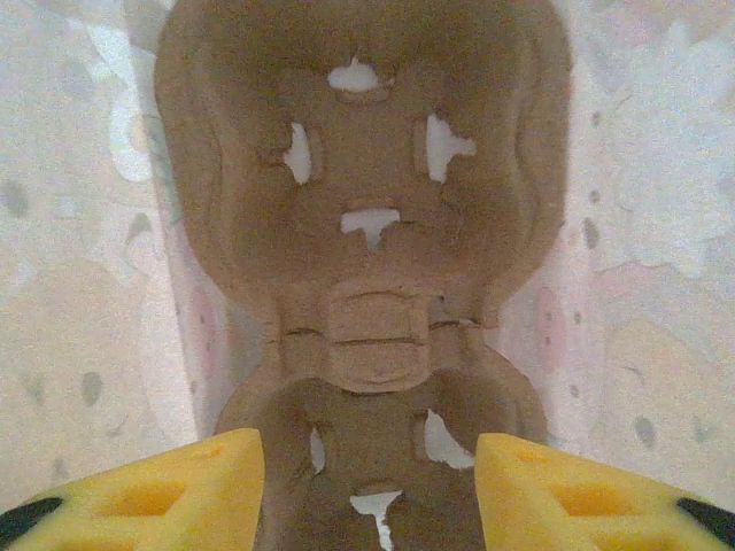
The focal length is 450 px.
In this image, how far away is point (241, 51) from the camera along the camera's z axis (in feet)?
0.41

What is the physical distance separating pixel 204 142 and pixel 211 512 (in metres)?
0.09

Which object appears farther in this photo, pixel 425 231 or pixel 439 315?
pixel 425 231

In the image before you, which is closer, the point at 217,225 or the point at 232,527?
the point at 232,527

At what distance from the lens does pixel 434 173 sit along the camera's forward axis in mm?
165

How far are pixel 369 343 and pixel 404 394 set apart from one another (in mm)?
60

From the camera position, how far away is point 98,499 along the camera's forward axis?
0.209 feet

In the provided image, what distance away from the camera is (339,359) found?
136 millimetres

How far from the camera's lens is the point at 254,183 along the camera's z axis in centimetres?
12.9

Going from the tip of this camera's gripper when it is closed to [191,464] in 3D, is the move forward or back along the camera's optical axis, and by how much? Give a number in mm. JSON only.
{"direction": "back", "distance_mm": 19}

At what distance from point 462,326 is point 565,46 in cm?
8.3

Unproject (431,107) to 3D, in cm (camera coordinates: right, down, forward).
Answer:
(2.3, -6.1, 16.0)

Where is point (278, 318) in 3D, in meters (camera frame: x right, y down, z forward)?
(-0.026, 0.012, 0.134)

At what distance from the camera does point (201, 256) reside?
0.12m

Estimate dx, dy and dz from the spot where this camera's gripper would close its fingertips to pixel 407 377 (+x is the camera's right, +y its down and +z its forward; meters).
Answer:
(0.012, -0.006, 0.045)

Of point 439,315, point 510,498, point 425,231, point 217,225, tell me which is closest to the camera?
point 510,498

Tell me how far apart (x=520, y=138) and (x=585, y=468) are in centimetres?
9.0

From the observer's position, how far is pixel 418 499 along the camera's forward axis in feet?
0.62

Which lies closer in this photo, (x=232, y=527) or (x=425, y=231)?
(x=232, y=527)

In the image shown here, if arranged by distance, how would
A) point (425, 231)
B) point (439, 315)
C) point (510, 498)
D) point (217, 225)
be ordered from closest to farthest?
point (510, 498) < point (217, 225) < point (439, 315) < point (425, 231)

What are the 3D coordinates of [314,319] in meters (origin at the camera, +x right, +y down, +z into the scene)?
(-0.016, 0.012, 0.137)

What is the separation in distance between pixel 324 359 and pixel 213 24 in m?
0.10

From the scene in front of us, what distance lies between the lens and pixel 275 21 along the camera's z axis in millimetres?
125

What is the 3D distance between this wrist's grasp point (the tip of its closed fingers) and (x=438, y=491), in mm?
111

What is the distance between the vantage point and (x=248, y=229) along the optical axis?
0.13m

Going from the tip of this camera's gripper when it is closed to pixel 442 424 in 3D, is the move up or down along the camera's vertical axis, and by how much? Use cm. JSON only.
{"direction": "down", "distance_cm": 2.5}

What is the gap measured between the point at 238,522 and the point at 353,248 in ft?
0.34
